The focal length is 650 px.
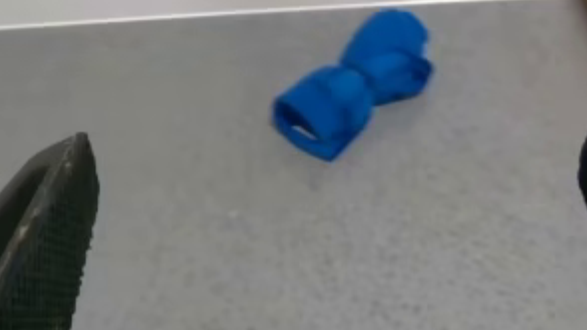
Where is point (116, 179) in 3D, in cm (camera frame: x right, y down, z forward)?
(-15.9, 1.3, 58.0)

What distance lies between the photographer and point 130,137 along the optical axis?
617mm

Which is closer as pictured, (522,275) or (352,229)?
(522,275)

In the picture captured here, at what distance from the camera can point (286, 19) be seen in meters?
0.730

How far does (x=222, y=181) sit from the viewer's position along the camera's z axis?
0.565 m

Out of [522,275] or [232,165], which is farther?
[232,165]

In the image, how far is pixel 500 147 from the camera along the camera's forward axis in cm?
56.4

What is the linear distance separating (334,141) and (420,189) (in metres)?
0.084

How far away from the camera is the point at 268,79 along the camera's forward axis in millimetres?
659

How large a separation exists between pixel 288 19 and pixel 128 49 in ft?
0.595

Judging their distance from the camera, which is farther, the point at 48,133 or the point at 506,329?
the point at 48,133

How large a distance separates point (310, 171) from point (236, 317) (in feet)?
0.502

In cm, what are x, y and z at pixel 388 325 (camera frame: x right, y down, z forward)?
(6.7, 11.3, 45.4)

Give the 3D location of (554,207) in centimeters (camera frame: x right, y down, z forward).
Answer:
(20.7, 3.3, 51.3)

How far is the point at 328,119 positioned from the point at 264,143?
7.2 cm

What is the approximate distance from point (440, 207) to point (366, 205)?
60 millimetres

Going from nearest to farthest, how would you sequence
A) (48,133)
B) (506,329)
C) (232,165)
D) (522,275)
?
(506,329), (522,275), (232,165), (48,133)

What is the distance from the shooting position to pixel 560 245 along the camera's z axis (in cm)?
48.7

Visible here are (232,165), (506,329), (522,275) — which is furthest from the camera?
(232,165)

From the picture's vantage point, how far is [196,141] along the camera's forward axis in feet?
1.981

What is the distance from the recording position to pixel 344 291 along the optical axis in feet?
1.560

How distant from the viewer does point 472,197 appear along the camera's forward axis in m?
0.527

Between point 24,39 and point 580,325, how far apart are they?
0.650 m
